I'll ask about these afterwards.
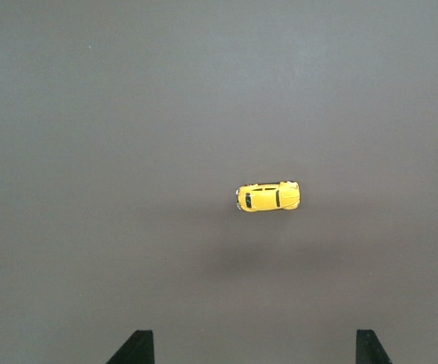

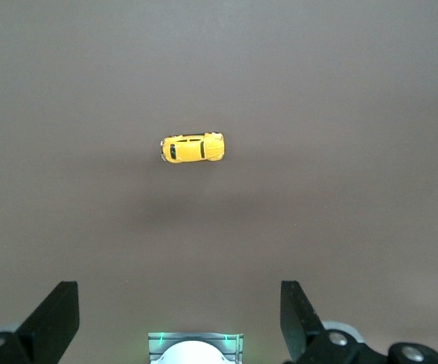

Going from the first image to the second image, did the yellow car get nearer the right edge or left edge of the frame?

left edge

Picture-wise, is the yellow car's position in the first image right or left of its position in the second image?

right

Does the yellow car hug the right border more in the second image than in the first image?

no

